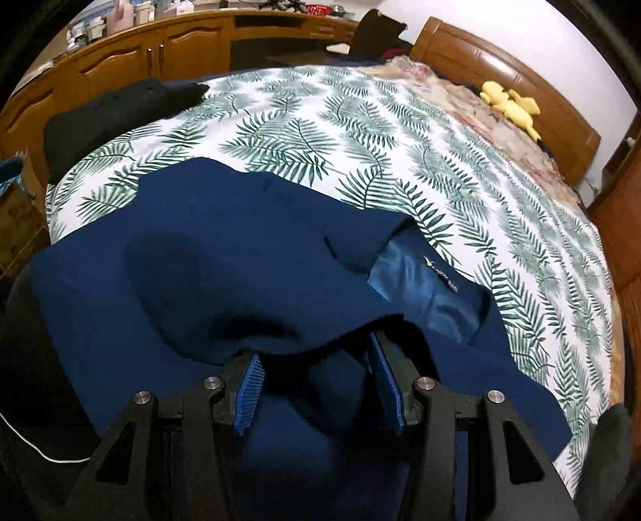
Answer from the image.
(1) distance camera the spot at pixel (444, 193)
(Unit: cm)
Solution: I'd estimate 38.2 cm.
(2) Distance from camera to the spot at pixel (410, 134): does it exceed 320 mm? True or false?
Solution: true
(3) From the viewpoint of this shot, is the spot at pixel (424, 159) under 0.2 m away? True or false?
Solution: false
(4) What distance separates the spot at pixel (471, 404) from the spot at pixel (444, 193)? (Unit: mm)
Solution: Around 402 mm, point to point.
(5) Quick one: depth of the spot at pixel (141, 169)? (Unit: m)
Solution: Approximately 0.246 m.
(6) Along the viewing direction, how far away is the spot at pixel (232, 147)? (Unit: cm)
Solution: Close to 30.7 cm.
